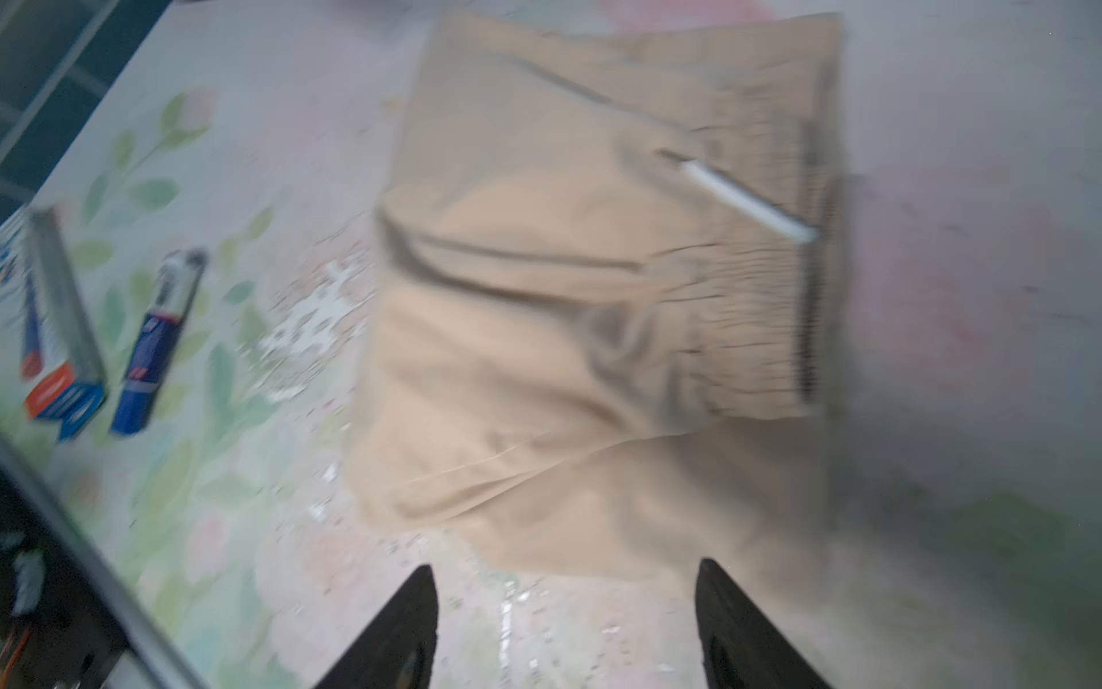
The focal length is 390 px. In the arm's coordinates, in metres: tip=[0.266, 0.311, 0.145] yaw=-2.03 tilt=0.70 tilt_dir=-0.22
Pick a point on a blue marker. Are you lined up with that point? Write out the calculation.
Blue marker: at (181, 268)
Going straight down, the gripper lands at: (599, 504)
Error right in the image ≈ -0.310 m
Error up in the image ≈ 0.153 m
Image right, in the arm's axes = (cos(yaw), sin(yaw)) = (cos(-2.03), sin(-2.03)) = (-0.443, -0.896)
Image up, in the arm's axes = (-sin(yaw), cos(yaw)) = (0.896, -0.443)
Move = error right × image right + error up × image up = -0.310 × (-0.443, -0.896) + 0.153 × (0.896, -0.443) = (0.274, 0.210) m
Target = tip + move = (0.266, 0.311) + (0.274, 0.210) = (0.540, 0.521) m
Distance to move = √(0.274² + 0.210²) = 0.345 m
Lined up (within 0.02 m)? 0.345 ≥ 0.02, so no
